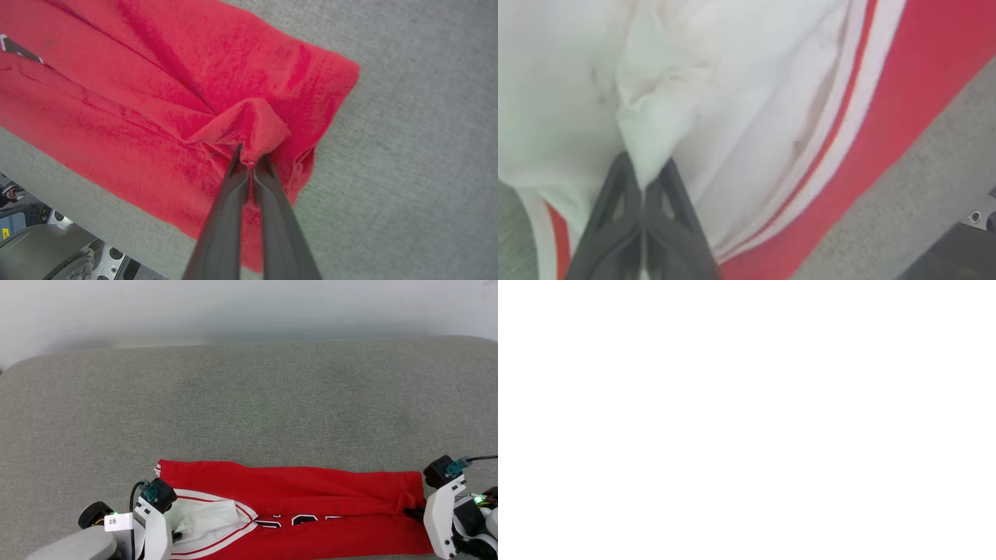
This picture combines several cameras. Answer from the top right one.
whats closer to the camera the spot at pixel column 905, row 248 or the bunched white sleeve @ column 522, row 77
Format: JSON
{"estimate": "bunched white sleeve @ column 522, row 77"}
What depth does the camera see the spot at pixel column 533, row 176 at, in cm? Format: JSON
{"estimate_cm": 9.7}
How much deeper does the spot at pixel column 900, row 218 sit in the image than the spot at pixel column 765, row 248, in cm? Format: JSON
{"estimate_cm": 2.2}
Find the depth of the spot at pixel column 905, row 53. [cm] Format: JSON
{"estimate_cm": 13.7}
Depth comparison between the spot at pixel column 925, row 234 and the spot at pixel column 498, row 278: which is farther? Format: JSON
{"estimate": "spot at pixel column 925, row 234"}
